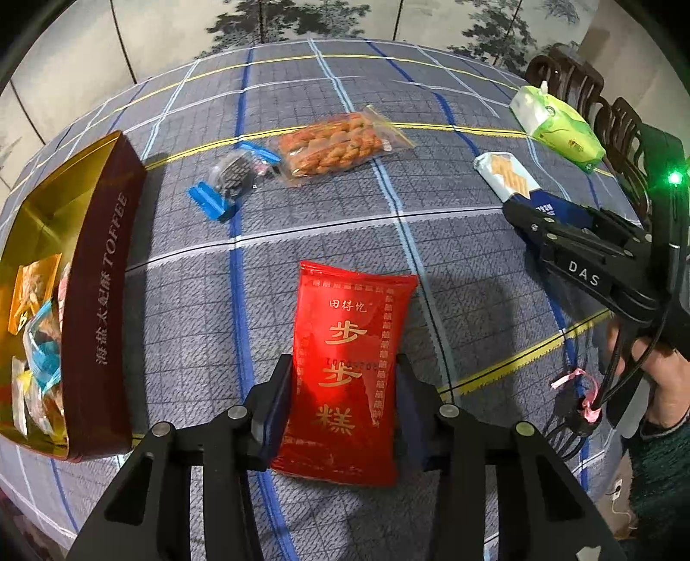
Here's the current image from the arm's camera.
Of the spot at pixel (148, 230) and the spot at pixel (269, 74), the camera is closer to the spot at pixel (148, 230).
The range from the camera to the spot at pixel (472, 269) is 0.155m.
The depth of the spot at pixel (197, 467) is 0.098m.
